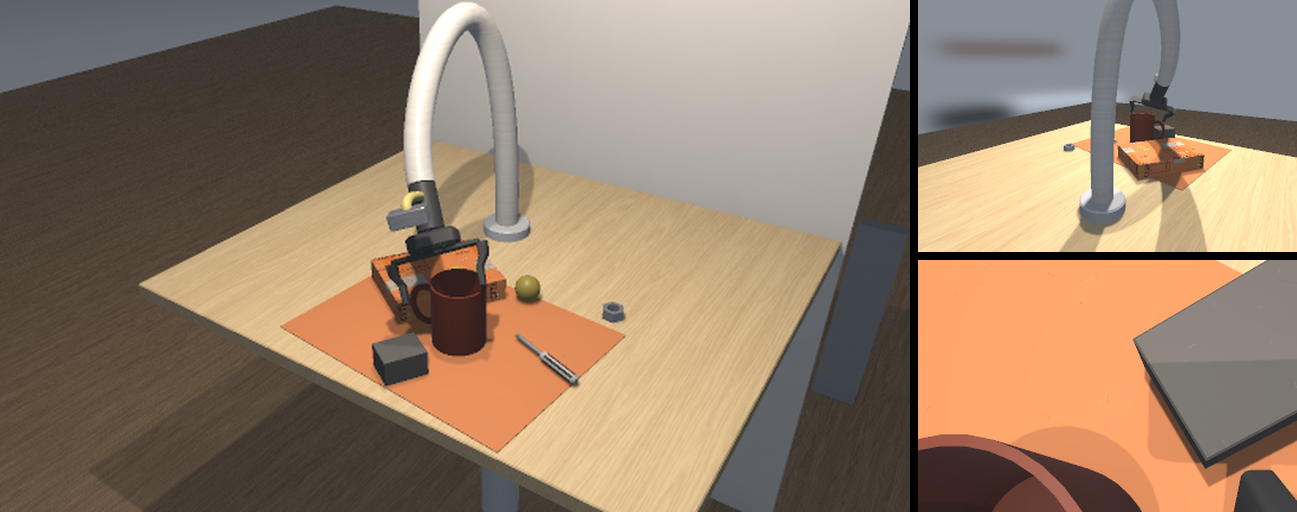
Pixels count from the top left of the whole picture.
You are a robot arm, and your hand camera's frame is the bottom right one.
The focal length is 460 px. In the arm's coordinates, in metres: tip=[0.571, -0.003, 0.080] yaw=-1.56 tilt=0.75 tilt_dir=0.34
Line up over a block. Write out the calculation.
Block: at (1256, 357)
Where the gripper would land, going straight down: (1099, 501)
Error right in the image ≈ 0.066 m
Error up in the image ≈ 0.047 m
Image right, in the arm's axes = (cos(yaw), sin(yaw)) = (cos(-1.56), sin(-1.56)) = (0.011, -1.000)
Image up, in the arm's axes = (-sin(yaw), cos(yaw)) = (1.000, 0.011)
Move = error right × image right + error up × image up = 0.066 × (0.011, -1.000) + 0.047 × (1.000, 0.011) = (0.048, -0.065) m
New position = tip + move = (0.571, -0.003) + (0.048, -0.065) = (0.619, -0.068) m
Length of the move = √(0.048² + (-0.065)²) = 0.081 m
Lined up before the move (within 0.02 m)? 0.081 ≥ 0.02, so no
